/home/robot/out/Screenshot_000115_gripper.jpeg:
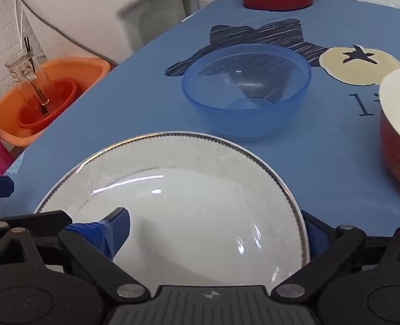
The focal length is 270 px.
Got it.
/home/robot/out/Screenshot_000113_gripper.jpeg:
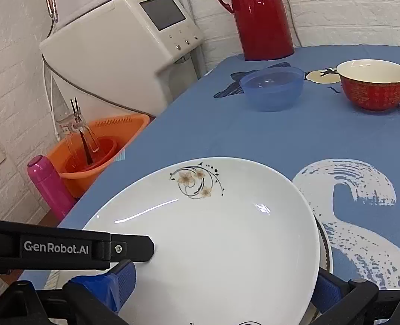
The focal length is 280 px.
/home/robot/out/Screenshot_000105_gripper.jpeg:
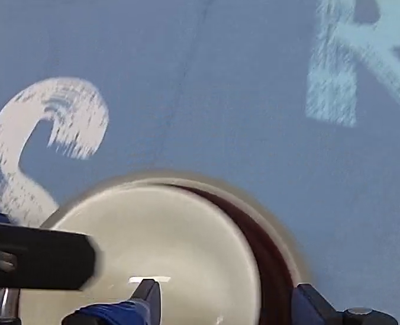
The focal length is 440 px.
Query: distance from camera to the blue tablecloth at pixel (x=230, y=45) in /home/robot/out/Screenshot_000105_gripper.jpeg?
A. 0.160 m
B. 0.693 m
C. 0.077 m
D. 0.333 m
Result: D
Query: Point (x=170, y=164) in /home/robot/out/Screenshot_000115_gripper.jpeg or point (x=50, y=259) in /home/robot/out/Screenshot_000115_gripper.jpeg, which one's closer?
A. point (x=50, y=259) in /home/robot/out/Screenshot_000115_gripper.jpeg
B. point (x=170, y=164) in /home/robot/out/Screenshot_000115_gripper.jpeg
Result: A
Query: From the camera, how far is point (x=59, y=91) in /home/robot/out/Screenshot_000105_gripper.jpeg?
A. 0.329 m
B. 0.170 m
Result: A
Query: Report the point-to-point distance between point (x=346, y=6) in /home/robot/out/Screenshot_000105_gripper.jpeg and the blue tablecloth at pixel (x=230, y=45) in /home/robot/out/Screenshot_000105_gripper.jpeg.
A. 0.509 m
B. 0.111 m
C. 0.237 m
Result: B
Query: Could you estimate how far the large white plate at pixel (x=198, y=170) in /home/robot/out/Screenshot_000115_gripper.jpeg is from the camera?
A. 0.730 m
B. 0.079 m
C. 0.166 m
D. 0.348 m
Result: C
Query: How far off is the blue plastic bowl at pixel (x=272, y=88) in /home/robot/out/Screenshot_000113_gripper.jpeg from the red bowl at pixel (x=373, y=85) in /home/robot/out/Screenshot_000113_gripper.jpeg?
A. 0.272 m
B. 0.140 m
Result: B
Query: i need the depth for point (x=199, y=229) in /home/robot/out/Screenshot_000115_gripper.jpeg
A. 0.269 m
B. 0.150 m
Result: B
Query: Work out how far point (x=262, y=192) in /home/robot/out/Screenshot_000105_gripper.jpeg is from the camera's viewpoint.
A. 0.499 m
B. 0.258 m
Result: B
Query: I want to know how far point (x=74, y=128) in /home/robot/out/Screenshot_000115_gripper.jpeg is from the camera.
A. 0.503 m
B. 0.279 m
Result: B
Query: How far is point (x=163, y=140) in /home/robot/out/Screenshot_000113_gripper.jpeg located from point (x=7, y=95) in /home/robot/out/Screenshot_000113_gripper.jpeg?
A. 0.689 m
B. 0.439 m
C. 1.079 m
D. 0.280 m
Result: A
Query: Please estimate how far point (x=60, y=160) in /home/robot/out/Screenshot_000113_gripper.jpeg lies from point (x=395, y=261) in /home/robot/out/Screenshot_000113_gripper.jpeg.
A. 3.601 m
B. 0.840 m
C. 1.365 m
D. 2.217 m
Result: B
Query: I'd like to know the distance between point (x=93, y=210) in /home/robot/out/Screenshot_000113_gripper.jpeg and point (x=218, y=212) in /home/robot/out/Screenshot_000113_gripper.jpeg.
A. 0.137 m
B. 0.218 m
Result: B
